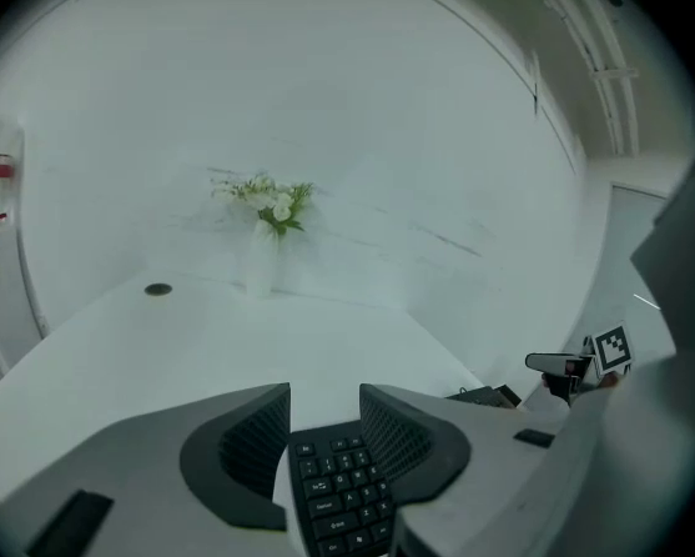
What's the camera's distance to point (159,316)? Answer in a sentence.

Point (159,316) sits 26.8 centimetres from the camera.

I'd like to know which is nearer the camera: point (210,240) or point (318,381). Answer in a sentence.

Between point (210,240) and point (318,381), the one closer to the camera is point (318,381).

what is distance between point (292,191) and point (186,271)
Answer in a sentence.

The straight-line distance between point (292,191) and point (186,271) is 38.6 centimetres.

